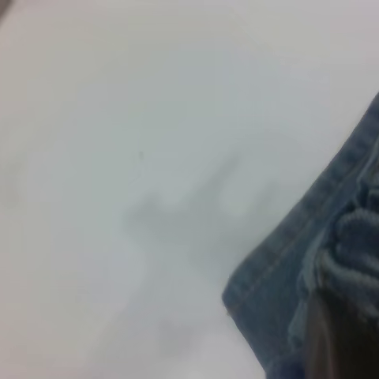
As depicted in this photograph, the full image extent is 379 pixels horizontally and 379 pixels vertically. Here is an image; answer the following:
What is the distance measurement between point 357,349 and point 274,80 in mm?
309

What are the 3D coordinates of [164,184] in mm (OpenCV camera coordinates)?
(-21, -4, 396)

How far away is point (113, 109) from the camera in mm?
470

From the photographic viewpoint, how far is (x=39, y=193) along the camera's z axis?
1.580 feet

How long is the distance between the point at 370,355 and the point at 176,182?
0.304m

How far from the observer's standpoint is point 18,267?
455 mm

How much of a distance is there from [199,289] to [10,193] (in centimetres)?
26.9

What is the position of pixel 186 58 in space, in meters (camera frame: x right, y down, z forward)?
(-0.003, -0.122, 0.449)

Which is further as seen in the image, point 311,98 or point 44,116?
point 44,116

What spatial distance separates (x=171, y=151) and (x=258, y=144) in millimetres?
80

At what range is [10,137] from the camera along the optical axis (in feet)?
1.827

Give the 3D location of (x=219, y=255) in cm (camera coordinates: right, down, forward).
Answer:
(2.1, 4.7, 34.2)

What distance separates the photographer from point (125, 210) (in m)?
0.408

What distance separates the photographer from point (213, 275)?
33.8cm

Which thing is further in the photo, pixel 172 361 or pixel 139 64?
pixel 139 64

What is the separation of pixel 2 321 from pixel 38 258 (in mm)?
65

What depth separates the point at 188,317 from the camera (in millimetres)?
336

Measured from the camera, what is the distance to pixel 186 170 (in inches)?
15.32

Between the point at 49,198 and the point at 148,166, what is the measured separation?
0.121m

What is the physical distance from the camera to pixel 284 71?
376mm

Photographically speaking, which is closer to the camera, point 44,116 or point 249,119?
point 249,119
